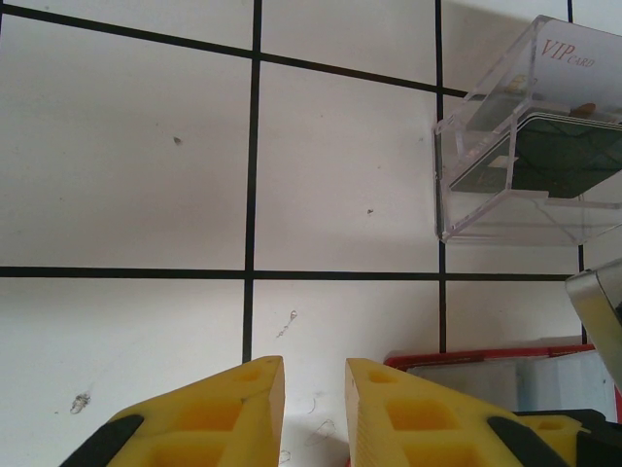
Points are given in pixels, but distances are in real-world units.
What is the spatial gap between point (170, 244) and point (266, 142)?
0.06 m

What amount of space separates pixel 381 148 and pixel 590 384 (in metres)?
0.18

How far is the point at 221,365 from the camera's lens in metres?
0.16

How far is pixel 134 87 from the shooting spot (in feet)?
0.52

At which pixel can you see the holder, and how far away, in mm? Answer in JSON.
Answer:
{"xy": [487, 356], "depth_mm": 200}

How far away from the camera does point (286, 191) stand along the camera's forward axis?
176 mm

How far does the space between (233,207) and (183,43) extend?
0.246ft

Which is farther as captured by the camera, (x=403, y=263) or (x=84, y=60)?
(x=403, y=263)

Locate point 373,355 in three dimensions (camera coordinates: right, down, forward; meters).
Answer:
(0.031, 0.057, 0.183)

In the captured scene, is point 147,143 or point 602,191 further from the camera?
point 602,191

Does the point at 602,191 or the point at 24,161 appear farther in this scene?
the point at 602,191

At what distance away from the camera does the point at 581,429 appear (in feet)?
0.46

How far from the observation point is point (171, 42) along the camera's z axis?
16.5cm

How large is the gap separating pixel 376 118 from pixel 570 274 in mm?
150

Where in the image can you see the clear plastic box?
(467, 209)

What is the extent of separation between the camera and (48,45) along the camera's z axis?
150 mm

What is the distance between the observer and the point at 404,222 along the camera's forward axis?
0.19 m

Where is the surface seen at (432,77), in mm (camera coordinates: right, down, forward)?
(67, -85, 206)

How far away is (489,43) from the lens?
0.22 meters
